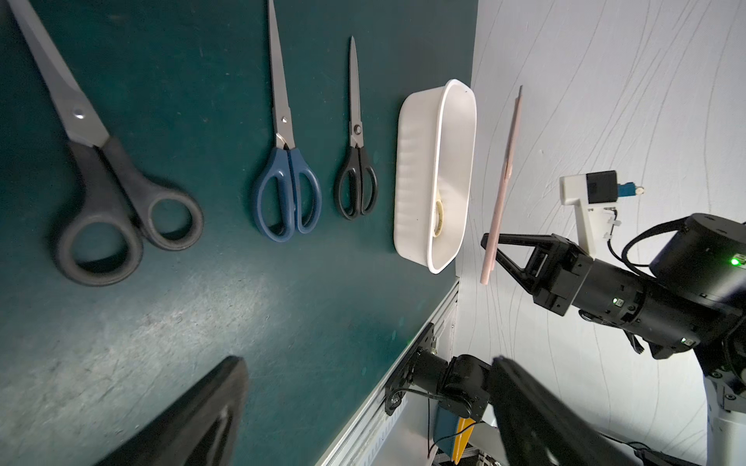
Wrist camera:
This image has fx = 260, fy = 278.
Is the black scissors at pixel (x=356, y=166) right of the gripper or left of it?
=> left
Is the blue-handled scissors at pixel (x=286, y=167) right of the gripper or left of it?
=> left
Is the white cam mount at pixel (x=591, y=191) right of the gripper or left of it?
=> right
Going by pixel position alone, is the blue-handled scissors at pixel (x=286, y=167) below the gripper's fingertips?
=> no
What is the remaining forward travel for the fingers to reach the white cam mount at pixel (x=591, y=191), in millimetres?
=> 200 mm
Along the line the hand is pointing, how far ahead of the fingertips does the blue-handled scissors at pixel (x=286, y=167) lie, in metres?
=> 0.141 m
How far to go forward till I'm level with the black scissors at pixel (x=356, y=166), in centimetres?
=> 21.3 cm
